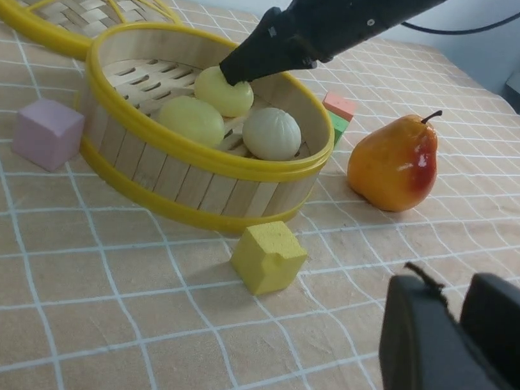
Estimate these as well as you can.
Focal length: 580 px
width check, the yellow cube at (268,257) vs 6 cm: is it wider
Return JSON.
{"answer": false}

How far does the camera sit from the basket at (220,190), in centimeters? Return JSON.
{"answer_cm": 41.9}

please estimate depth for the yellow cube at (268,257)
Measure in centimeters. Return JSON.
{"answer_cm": 38.9}

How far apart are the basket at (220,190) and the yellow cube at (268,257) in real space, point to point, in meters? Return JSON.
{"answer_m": 0.063}

